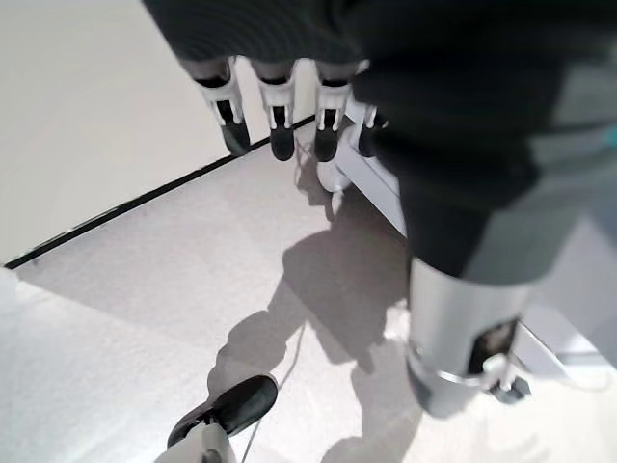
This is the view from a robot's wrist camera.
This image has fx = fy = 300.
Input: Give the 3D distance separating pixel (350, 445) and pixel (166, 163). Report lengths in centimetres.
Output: Around 58.8 centimeters, point to point.
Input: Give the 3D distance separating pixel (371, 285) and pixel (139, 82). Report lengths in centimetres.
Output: Around 52.2 centimeters, point to point.
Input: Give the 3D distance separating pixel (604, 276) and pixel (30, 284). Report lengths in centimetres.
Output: Around 82.8 centimeters, point to point.
